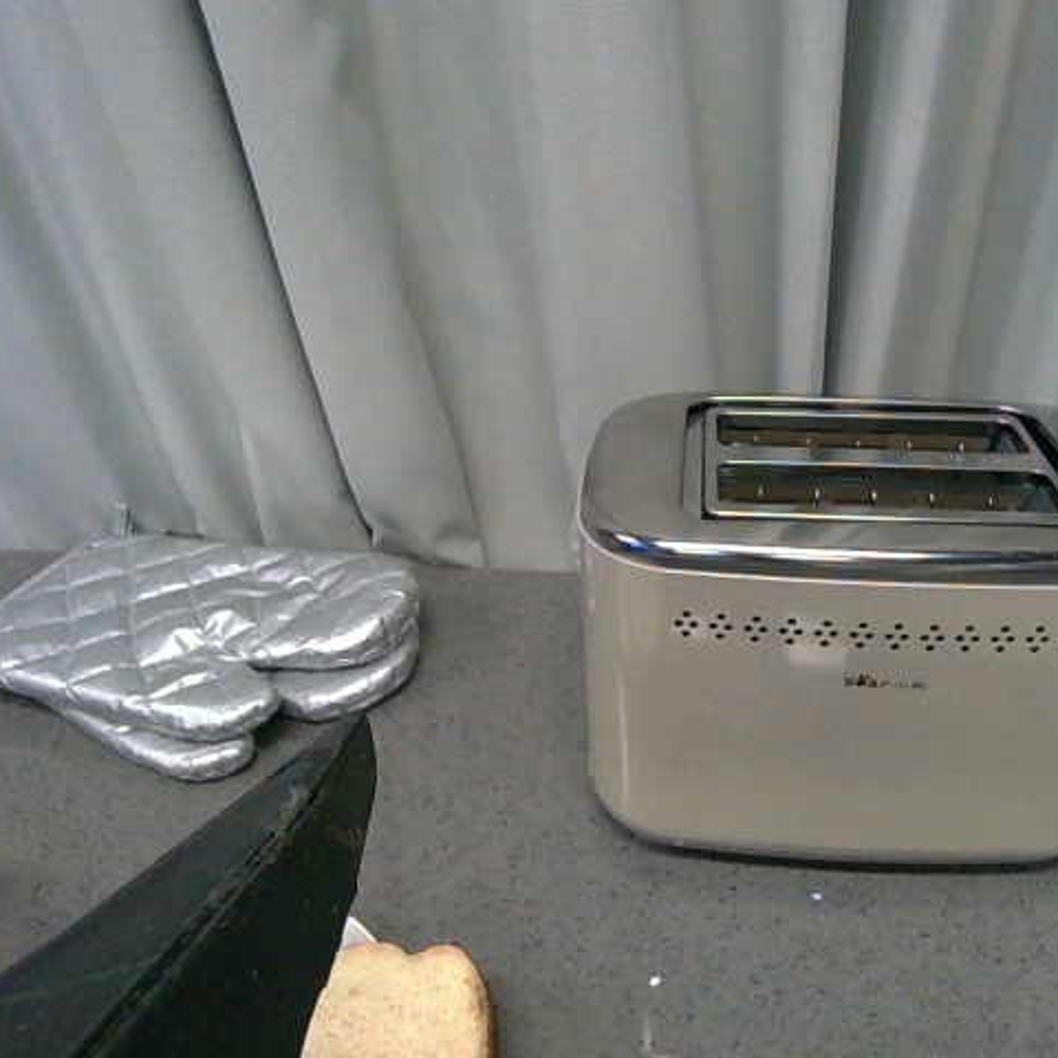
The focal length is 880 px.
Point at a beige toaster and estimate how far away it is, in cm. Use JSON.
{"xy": [876, 618], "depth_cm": 33.0}
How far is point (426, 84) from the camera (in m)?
0.49
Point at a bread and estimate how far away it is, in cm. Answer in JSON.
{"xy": [395, 1003], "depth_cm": 32.7}
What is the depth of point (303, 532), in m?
0.62
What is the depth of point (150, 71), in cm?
45.4
